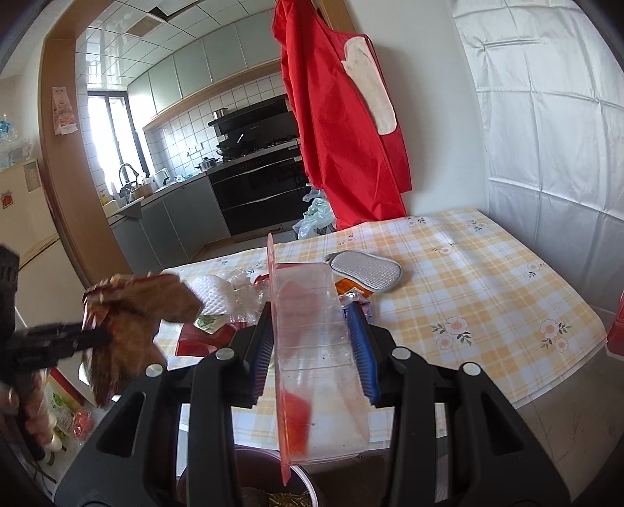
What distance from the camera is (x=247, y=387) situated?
0.07 meters

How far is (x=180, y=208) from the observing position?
201.9 centimetres

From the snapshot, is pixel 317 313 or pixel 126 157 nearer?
pixel 317 313

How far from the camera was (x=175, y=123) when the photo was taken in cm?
229.4

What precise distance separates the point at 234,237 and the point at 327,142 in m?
1.92

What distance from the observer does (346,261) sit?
1.668 ft

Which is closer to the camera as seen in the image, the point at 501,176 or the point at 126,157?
the point at 501,176

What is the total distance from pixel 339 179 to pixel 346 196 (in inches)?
2.22

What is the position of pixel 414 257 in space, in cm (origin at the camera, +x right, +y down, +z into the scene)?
(22.8, 1.8, 50.6)

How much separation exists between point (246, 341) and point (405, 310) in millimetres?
352

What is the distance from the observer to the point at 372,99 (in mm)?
512

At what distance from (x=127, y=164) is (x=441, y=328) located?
2575mm

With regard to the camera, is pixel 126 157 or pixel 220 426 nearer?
pixel 220 426

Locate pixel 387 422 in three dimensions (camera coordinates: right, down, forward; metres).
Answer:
(0.089, 0.205, 0.221)

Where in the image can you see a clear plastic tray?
[312, 343]

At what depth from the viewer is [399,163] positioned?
1.910 feet

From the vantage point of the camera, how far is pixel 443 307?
35.5 centimetres

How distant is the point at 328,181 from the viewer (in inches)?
25.74
